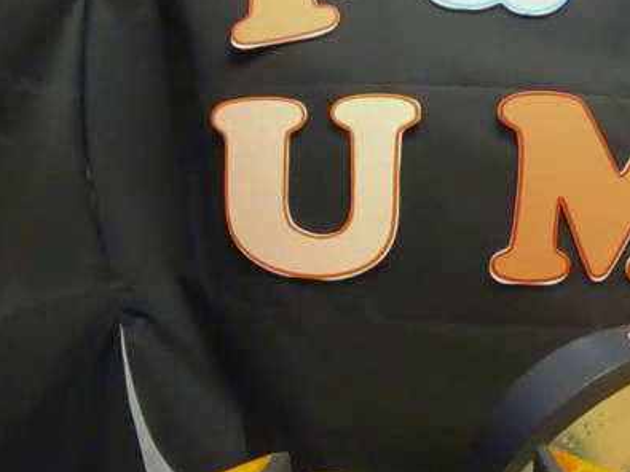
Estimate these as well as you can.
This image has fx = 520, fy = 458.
Query: How far away does the point at column 498, row 72 sit from the point where this was shot? (Unit: cm) Round it. Don't use digits.
Result: Sixty-six centimetres
Query: Depth reading at the point at column 531, row 131? (Unit: cm) Round it. Don't use digits.
Result: Sixty-five centimetres
Query: Would you say the point at column 187, row 21 sits under 100 centimetres away from the camera? (Y/N)
Result: Y
Query: Distance from camera to the point at column 308, row 437 minus distance to the point at column 338, row 64: what is it? (Unit: cm) Round it. Don't use digits.
Result: Sixteen centimetres
Query: Please report the distance between the lens and the point at column 391, row 180. (Unit: cm) Round it. Don't use digits.
Result: Seventy-two centimetres
Query: How far is the point at column 466, row 166 from the point at column 308, row 437? (Unit: cm) Round it. Don't use digits.
Result: Sixty-two centimetres
Query: Guess how far the point at column 466, row 166 is from the lens. (Unit: cm) Round it. Don't use digits.
Result: Sixty-nine centimetres
Query: Estimate how far the point at column 338, row 64 lies from the point at column 391, row 180 in the physical scene. (Unit: cm) Round it. Don't use digits.
Result: Twenty-two centimetres
